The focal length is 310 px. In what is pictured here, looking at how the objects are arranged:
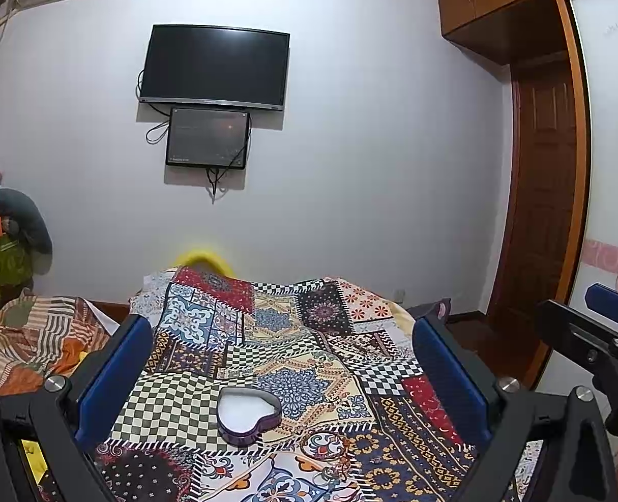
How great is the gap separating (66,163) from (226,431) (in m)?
1.623

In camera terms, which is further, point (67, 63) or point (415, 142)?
point (415, 142)

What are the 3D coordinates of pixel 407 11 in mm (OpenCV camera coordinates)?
(699, -1551, 1547)

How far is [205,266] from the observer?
1.574 meters

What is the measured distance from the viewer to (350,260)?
5.996 feet

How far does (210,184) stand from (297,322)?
37.33 inches

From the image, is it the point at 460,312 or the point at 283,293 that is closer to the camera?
the point at 283,293

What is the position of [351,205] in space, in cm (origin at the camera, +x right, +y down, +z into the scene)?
(24.0, -25.3, 174.5)

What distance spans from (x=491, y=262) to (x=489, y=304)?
1.083 ft

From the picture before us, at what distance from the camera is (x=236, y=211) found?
1.581m

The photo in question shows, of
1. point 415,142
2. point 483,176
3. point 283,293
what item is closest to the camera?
point 283,293

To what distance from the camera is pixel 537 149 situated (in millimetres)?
1668

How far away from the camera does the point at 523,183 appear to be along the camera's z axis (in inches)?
72.36

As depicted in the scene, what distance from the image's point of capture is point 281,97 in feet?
4.714

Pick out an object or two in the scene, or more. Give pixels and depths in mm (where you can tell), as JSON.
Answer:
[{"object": "heart-shaped box", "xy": [249, 415], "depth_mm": 420}, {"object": "patterned bedspread", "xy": [313, 500]}]

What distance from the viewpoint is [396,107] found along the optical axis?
5.517 feet

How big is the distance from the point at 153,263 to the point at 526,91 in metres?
2.749

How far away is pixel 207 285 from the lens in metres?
0.884
